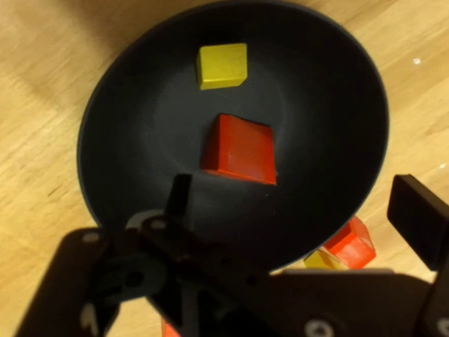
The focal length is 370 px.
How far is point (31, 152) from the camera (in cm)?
24.1
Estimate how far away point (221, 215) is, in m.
0.28
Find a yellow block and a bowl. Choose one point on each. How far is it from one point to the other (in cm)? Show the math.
Yellow block: at (222, 66), depth ≈ 21.7 cm
Bowl: at (333, 85), depth ≈ 21.9 cm
Difference across the image ≈ 6.7 cm
Depth difference = 21.9 - 21.7 = 0.2 cm
Total distance = √(difference across the image² + depth difference²) = √(6.7² + 0.2²) = 6.7 cm
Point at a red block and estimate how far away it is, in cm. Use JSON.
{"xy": [246, 148], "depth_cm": 24.1}
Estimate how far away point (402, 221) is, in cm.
15.1
